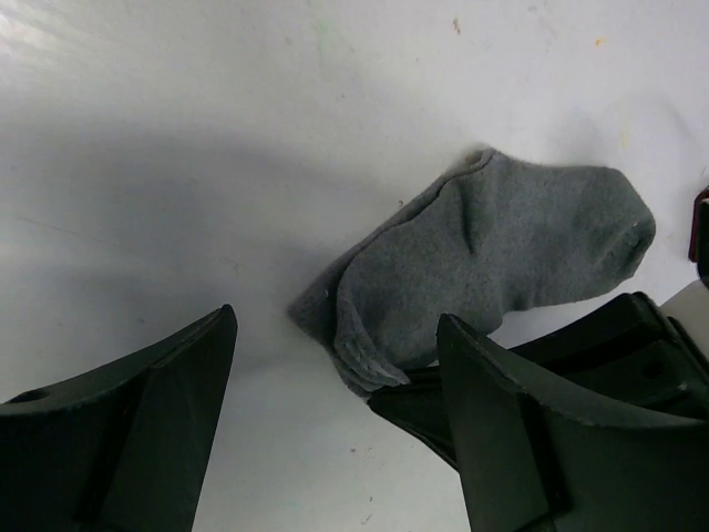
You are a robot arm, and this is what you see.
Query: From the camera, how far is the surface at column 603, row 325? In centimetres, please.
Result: 18.2 centimeters
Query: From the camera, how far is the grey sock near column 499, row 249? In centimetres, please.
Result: 22.6 centimeters
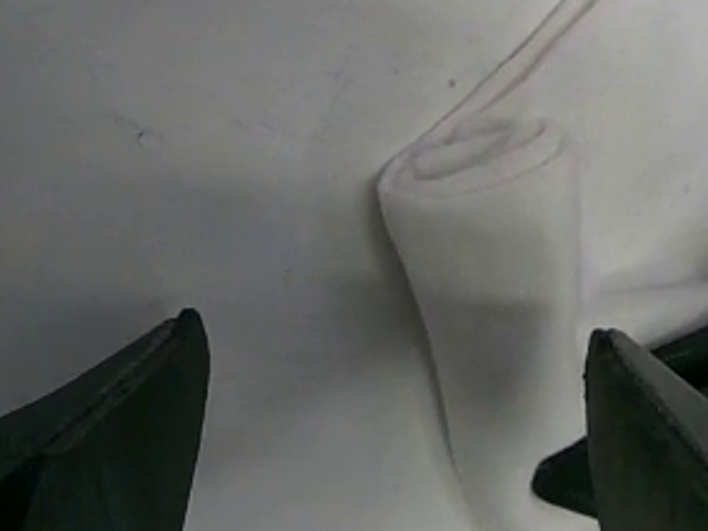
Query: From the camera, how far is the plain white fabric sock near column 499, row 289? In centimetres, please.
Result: 18.0 centimeters
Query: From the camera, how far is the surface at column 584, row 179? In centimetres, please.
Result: 20.5 centimeters
